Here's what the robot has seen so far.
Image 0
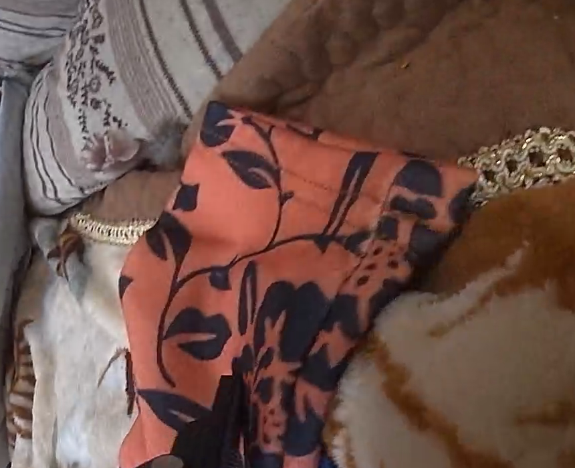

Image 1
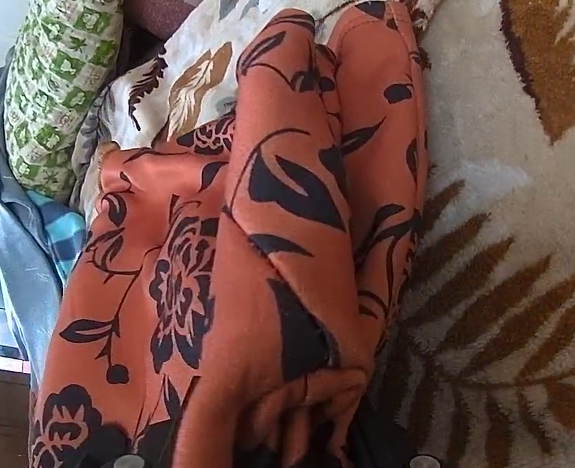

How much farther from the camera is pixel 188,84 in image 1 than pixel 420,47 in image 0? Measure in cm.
31.1 cm
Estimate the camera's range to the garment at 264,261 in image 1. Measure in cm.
9.1 cm
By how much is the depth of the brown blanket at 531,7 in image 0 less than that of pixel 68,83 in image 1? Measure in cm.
39.9 cm
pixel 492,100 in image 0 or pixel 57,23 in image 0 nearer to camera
pixel 492,100 in image 0
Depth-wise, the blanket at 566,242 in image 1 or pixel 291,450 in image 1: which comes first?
pixel 291,450 in image 1
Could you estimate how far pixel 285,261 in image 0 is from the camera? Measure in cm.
10.0 cm
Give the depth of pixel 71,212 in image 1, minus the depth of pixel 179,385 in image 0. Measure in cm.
46.3 cm
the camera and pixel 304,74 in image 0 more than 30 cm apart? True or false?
false
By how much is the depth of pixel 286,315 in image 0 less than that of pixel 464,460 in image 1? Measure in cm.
3.2 cm
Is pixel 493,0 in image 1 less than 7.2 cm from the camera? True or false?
false
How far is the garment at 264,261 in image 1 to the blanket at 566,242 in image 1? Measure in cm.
10.9 cm
